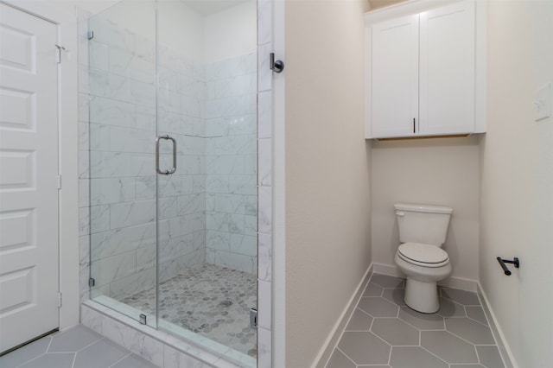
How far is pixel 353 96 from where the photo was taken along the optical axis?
2.00m

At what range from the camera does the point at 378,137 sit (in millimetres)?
2332

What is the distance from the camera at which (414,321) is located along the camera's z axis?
1.81 m

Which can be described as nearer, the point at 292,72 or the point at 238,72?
the point at 292,72

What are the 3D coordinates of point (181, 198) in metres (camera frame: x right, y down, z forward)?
(-0.93, 0.14, 2.51)

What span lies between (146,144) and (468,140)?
109 inches

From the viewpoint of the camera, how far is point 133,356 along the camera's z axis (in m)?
1.49

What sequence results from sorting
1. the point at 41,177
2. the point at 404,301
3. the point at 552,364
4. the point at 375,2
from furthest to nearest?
the point at 375,2 → the point at 404,301 → the point at 41,177 → the point at 552,364

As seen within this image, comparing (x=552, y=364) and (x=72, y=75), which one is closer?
(x=552, y=364)

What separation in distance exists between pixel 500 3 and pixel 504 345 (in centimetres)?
204

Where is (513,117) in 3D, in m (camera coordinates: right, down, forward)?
(1.26, -0.36, 1.37)

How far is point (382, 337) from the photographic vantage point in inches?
65.0

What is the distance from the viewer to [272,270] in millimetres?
1075

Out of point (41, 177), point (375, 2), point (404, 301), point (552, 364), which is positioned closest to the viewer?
point (552, 364)

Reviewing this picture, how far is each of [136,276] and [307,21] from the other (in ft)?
7.10

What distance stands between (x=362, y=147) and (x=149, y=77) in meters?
1.90

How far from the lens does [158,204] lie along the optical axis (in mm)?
2012

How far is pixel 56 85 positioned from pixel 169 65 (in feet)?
3.13

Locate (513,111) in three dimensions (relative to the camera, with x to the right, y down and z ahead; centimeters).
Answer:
(126, -38, 137)

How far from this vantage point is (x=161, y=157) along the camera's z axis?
2238 millimetres

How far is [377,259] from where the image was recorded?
265cm

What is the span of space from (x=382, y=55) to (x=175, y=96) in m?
1.92

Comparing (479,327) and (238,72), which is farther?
(238,72)
